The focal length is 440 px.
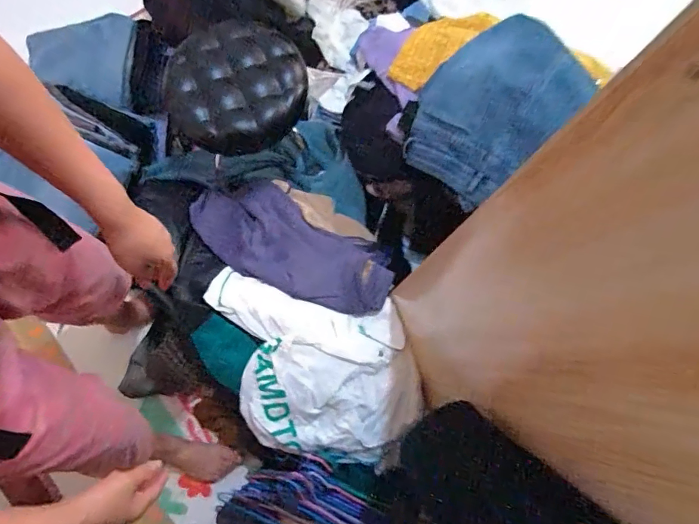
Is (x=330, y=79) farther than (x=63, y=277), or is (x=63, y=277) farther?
(x=330, y=79)

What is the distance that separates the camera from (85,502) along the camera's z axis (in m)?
0.432

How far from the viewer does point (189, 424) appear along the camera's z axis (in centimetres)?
103.3

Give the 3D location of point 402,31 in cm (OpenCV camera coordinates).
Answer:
(13.0, -57.5, 110.8)

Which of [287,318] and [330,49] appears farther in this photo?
[330,49]

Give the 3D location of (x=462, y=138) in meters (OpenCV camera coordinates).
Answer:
(0.228, -0.251, 0.911)

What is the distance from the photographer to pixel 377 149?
1.070 meters

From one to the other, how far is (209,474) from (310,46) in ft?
3.875

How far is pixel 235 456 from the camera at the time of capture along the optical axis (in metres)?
1.011

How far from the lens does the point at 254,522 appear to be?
996mm

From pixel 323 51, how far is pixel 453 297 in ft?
2.799

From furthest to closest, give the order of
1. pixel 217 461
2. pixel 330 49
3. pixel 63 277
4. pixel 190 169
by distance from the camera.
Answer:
pixel 330 49 → pixel 190 169 → pixel 217 461 → pixel 63 277

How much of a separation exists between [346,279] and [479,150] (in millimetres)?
369

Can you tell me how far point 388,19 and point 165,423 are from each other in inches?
45.86

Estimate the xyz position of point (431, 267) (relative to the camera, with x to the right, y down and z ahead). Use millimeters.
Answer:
(158, 10, 864)

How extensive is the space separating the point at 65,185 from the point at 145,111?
2.720 ft

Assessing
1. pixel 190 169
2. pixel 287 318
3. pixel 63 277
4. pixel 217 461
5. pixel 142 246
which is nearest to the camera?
pixel 142 246

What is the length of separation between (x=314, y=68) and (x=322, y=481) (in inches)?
41.66

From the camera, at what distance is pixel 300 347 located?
32.29 inches

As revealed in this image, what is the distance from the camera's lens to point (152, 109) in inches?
44.40

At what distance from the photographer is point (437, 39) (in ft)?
3.309

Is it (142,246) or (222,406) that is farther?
(222,406)

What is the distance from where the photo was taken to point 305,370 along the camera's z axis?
823 mm
